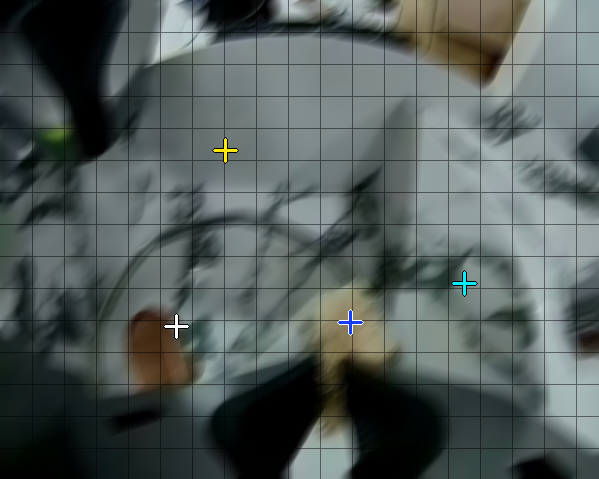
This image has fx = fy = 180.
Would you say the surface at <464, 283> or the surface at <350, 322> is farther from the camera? the surface at <350, 322>
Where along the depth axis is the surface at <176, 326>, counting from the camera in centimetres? 8.9 cm
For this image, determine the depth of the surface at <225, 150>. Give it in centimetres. 20.9 cm
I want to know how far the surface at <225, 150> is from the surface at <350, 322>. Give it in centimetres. 22.5 cm
